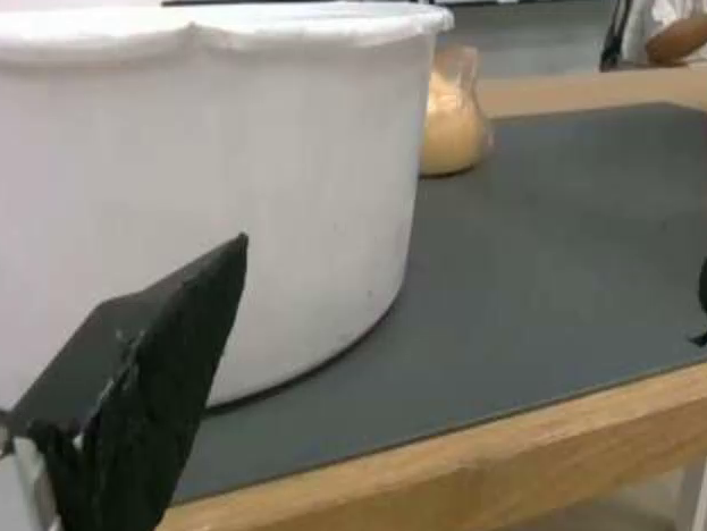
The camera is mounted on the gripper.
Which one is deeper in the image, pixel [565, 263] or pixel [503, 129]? Pixel [503, 129].
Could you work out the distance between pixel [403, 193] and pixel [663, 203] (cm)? Approx. 21.9 centimetres.
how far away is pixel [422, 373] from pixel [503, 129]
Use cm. Approx. 35.8 centimetres.
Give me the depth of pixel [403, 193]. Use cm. Approx. 24.0 centimetres.
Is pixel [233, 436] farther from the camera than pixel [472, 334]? No.
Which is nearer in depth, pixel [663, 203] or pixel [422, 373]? Pixel [422, 373].
